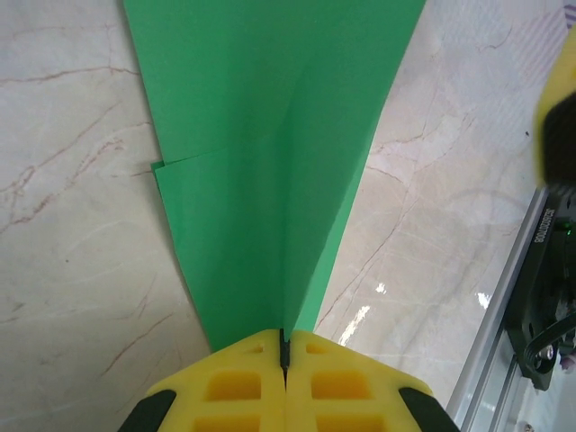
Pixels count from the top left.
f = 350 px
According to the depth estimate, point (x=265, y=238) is 10 centimeters from the camera.
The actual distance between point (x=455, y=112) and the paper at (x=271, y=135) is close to 13 centimeters.
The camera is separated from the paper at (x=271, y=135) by 11 centimeters.
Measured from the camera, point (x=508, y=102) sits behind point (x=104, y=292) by 17 centimeters.
